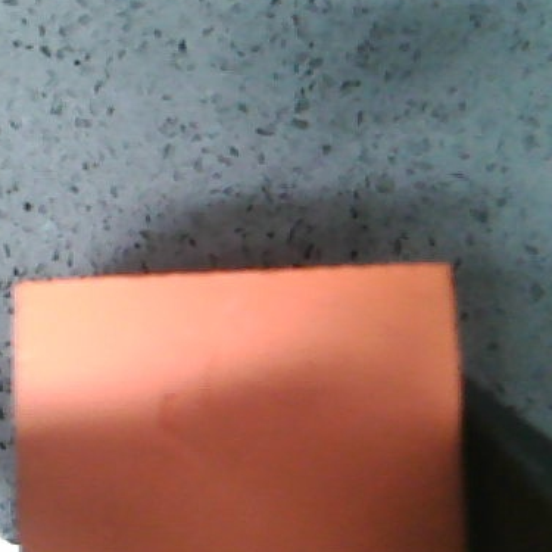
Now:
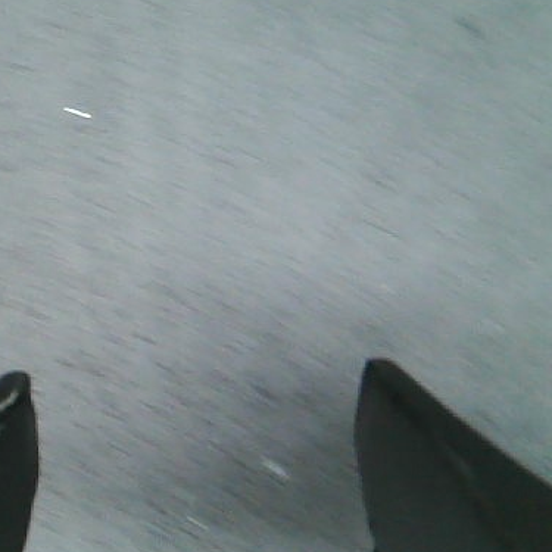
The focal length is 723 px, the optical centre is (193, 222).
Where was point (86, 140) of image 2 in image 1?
out of view
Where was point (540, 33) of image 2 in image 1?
out of view
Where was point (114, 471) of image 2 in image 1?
out of view
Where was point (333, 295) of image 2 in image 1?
out of view
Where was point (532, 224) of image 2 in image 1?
out of view
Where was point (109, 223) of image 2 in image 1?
out of view
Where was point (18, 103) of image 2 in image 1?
out of view
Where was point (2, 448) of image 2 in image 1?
on the gripper
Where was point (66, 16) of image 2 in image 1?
out of view
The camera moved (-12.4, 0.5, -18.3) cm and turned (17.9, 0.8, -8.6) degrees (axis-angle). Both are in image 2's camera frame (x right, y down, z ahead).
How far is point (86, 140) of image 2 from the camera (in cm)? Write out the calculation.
In image 1: out of view, so can't triangulate
Depth: about 35.6 cm
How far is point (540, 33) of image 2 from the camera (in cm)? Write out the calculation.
In image 1: out of view, so can't triangulate
Depth: about 41.0 cm
